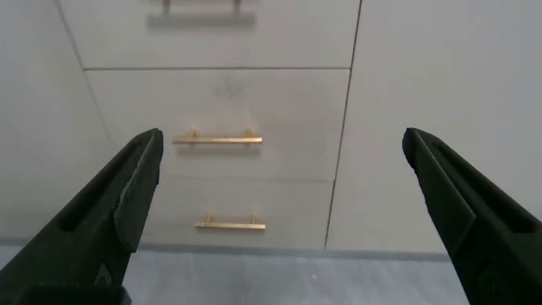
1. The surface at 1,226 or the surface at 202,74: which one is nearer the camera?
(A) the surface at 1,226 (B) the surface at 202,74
B
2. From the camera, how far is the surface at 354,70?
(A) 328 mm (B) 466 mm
B
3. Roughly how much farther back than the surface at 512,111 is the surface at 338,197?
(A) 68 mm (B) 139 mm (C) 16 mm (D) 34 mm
B
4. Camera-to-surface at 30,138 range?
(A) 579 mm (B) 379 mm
A
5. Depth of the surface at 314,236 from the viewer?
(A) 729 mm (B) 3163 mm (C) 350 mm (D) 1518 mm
A
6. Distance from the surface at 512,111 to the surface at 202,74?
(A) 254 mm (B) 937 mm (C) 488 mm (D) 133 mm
C
